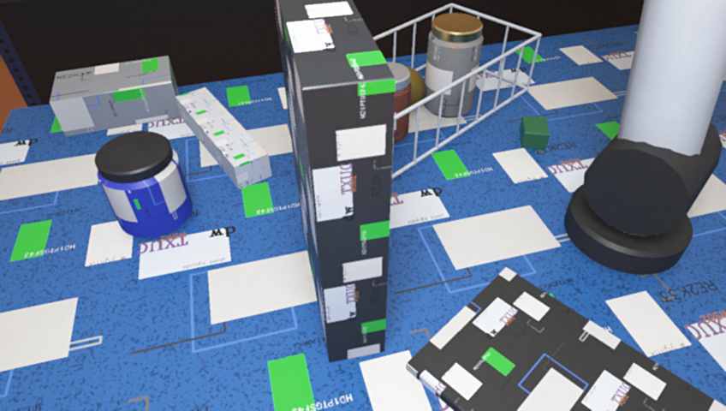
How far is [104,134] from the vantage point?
74.3 centimetres

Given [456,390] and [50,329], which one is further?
[50,329]

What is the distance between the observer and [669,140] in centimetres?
46.3

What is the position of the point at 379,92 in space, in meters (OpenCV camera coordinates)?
(0.009, -0.064, 0.289)

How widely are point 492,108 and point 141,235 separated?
530 millimetres

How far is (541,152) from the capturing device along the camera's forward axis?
702mm

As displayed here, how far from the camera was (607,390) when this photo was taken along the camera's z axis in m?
0.44

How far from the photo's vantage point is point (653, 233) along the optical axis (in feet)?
1.64

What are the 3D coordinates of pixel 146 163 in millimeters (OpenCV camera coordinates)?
(-225, -43, 532)

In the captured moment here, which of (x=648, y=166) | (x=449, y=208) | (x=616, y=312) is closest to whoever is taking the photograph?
(x=648, y=166)

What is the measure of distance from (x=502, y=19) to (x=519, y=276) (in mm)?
751

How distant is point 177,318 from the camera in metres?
0.51

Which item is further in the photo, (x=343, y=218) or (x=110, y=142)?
(x=110, y=142)

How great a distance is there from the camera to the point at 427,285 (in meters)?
0.53

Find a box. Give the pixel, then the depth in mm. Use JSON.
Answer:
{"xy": [224, 138], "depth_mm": 668}

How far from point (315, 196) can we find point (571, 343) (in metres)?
0.29

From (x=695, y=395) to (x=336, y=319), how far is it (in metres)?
0.31

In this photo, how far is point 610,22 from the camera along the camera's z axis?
117.6cm

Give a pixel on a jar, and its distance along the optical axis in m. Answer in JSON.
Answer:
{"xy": [452, 62], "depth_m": 0.701}
